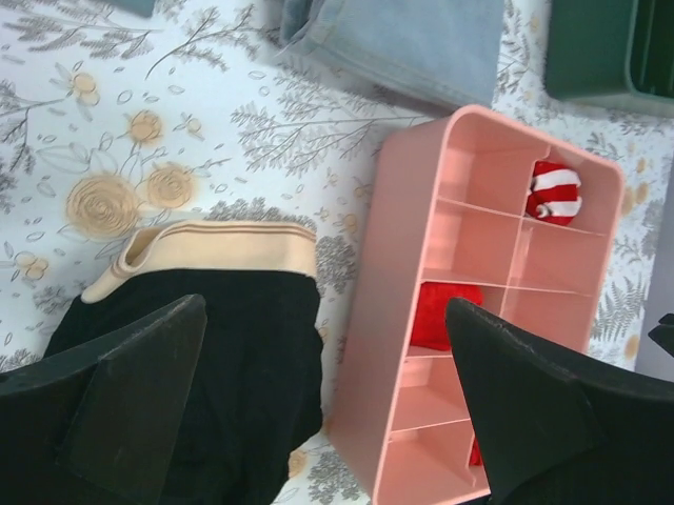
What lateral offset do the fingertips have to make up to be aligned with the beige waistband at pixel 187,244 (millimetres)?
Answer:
93 millimetres to the left, roughly.
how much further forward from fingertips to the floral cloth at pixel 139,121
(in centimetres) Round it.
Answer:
14 centimetres along the approach axis.
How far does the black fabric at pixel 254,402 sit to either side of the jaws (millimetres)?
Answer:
51 millimetres to the left to line up with the black fabric at pixel 254,402.
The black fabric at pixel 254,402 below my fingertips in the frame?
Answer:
Yes.
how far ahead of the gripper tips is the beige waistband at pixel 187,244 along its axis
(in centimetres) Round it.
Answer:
Around 10 centimetres forward.
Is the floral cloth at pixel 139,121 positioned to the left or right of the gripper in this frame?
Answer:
Should be left.
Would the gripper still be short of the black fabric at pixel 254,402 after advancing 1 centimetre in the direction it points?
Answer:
yes
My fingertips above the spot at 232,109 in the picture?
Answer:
No.
